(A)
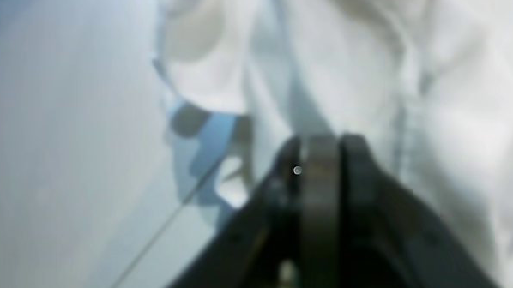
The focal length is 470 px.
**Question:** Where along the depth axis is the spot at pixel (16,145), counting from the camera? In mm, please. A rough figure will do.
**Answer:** 329

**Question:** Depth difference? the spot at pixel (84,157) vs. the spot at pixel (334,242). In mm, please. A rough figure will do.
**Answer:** 183

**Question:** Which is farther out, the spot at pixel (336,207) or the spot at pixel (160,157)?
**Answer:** spot at pixel (160,157)

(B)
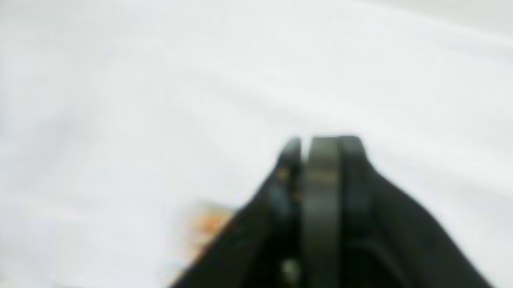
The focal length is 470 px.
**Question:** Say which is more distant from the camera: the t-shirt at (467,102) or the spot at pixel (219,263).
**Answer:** t-shirt at (467,102)

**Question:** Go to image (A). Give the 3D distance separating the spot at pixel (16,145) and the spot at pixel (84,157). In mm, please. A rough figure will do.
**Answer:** 80

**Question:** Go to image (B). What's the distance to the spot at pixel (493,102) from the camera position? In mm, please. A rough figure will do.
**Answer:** 195

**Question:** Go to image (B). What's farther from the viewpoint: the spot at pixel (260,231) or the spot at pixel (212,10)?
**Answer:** spot at pixel (212,10)

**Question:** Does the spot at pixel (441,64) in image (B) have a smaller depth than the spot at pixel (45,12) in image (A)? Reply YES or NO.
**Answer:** YES

